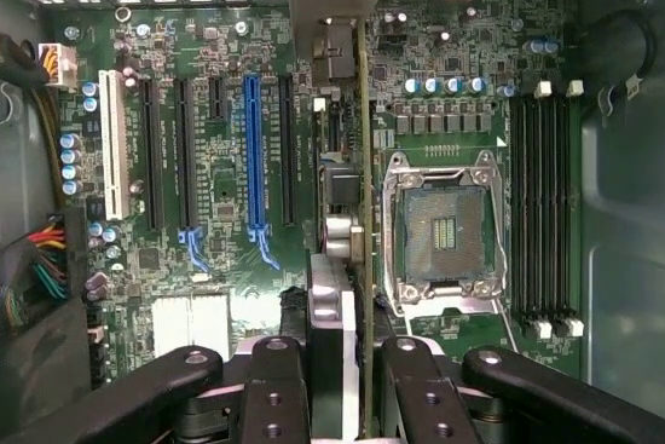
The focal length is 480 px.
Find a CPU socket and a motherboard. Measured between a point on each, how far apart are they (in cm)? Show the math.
CPU socket: pixel (443, 212), depth ~ 29.6 cm
Motherboard: pixel (203, 133), depth ~ 28.7 cm
Gap in the image plane ~ 15.4 cm
Depth gap = 29.6 - 28.7 = 0.9 cm
Distance = sqrt(gap in the image plane**2 + depth gap**2) = sqrt(15.4**2 + 0.9**2) = 15.4 cm
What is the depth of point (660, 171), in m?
0.24
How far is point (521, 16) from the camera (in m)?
0.29
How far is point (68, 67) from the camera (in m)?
0.27
